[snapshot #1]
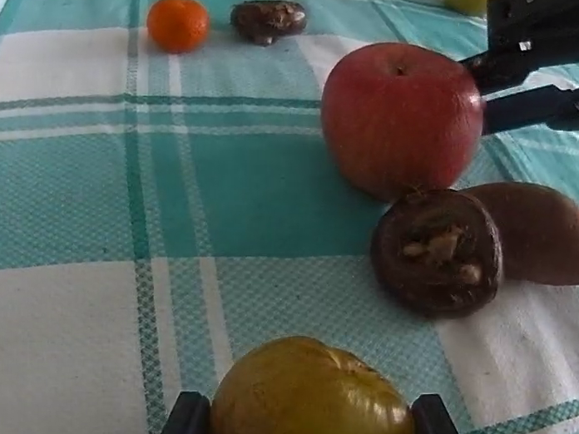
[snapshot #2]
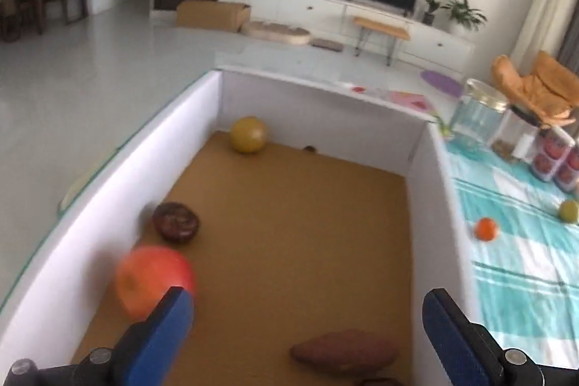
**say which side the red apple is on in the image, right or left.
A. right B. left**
B. left

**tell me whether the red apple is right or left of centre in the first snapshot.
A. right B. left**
A. right

